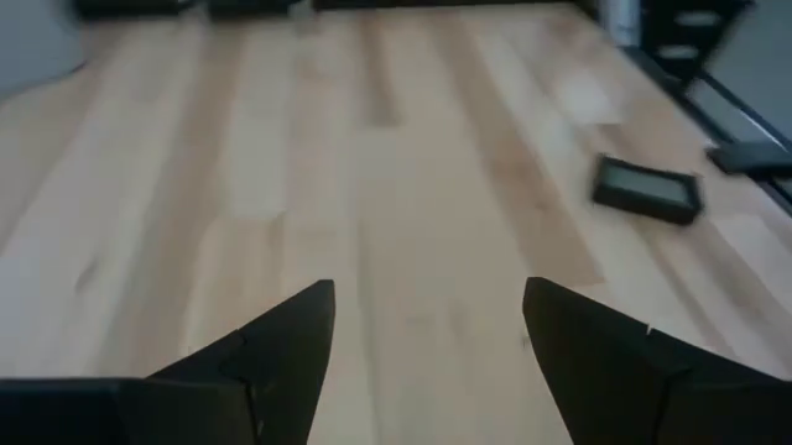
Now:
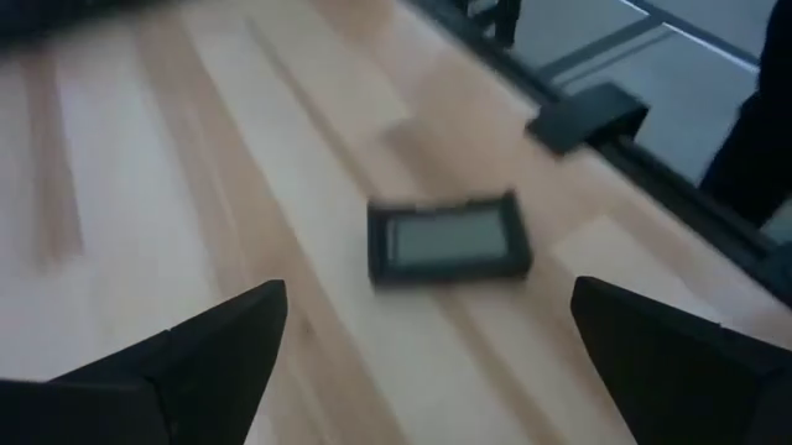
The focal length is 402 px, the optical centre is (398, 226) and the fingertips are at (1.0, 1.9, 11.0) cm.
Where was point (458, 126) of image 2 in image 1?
[654, 136]
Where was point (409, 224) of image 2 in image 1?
[624, 170]
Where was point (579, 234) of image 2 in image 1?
[733, 220]
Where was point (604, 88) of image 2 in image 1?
[772, 146]
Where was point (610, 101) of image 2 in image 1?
[776, 155]
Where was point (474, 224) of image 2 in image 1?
[665, 184]
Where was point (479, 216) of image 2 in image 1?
[669, 181]
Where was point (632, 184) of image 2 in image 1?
[782, 208]
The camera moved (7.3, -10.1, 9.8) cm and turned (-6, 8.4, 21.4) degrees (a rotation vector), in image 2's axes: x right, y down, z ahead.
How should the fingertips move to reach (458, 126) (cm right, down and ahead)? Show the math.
In image 1: (654, 136)
Lens distortion: small
Without the rotation = (654, 136) rotated by (6, -8.4, -21.4) degrees = (532, 25)
Parallax in y = 25 − 126 = -101 px
Pixels from centre = 25 − 226 = -201 px
Depth = (focal length × move down − pixels from centre × move ahead) / parallax = (402 × (-10.1) − (-201) × 9.8) / (-101) = (-4060.2 − (-1969.8)) / (-101) = -2090.4 / (-101) = 20.7 cm
Right of the camera = (x − centre x) × depth / focal length = (458 − 398) × 20.7 / 402 = 3.1 cm
Down from the camera = (y − centre y) × depth / focal length = (126 − 226) × 20.7 / 402 = -5.1 cm
From the fingertips = (right, down, depth) − fingertips = (3.1, -5.1, 20.7) − (1.0, 1.9, 11.0) = (2.1, -7.0, 9.7) cm
Between the fingers? no
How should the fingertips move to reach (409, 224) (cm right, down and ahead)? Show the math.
In image 1: (624, 170)
Lens distortion: small
Without the rotation = (624, 170) rotated by (6, -8.4, -21.4) degrees = (517, 66)
Parallax in y = 66 − 224 = -158 px
Pixels from centre = 66 − 226 = -160 px
Depth = (focal length × move down − pixels from centre × move ahead) / parallax = (402 × (-10.1) − (-160) × 9.8) / (-158) = (-4060.2 − (-1568)) / (-158) = -2492.2 / (-158) = 15.8 cm
Right of the camera = (x − centre x) × depth / focal length = (409 − 398) × 15.8 / 402 = 0.4 cm
Down from the camera = (y − centre y) × depth / focal length = (224 − 226) × 15.8 / 402 = -0.1 cm
From the fingertips = (right, down, depth) − fingertips = (0.4, -0.1, 15.8) − (1.0, 1.9, 11.0) = (-0.6, -2.0, 4.8) cm
Between the fingers? no
